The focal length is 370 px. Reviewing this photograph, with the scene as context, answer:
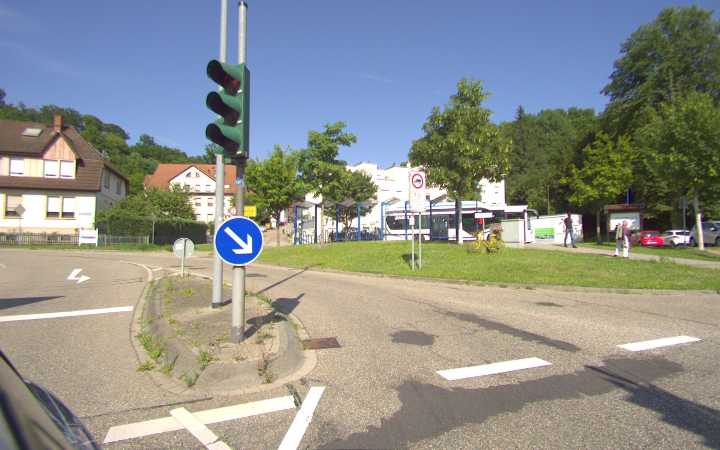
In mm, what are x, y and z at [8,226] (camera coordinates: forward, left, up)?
(30910, 28587, -223)

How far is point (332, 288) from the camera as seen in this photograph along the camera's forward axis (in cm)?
1095

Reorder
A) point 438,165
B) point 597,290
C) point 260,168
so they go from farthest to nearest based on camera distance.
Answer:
1. point 260,168
2. point 438,165
3. point 597,290

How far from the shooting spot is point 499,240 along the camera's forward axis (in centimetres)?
1636

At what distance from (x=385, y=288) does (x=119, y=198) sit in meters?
40.4

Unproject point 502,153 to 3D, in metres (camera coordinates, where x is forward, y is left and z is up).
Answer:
(17.95, -7.08, 3.25)

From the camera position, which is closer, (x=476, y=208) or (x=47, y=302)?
(x=47, y=302)

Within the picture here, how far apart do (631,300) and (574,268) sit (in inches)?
163

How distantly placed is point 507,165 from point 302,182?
36.8ft

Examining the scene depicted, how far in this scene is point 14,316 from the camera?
23.0 feet

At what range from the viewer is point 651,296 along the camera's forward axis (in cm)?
964

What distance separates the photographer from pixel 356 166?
183 ft

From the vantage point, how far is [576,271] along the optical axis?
1237 cm

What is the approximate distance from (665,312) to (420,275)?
22.4ft

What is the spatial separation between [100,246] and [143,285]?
25254 mm

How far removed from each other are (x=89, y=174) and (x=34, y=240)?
6780 mm

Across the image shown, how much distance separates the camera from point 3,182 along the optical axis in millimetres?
30746

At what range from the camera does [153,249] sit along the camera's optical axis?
30245 mm

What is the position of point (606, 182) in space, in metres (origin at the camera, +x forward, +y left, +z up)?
(22.02, -14.84, 2.34)

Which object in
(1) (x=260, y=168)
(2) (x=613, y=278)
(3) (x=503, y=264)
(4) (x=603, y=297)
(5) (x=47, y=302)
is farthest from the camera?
(1) (x=260, y=168)

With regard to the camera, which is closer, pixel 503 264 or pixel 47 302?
pixel 47 302

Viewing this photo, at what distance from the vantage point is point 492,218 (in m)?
16.3

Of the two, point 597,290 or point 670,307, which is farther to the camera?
point 597,290
